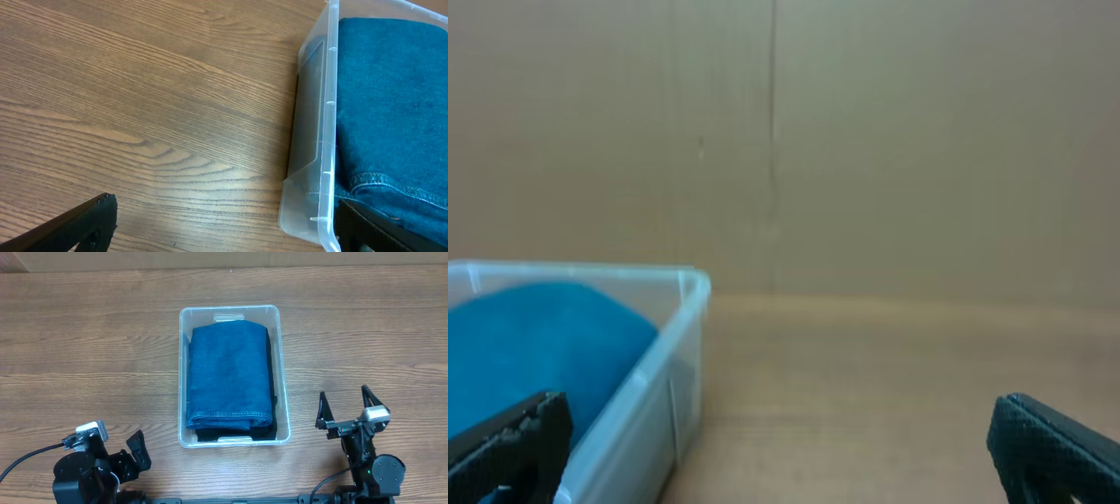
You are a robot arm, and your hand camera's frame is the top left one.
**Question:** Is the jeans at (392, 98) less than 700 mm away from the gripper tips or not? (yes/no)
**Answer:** yes

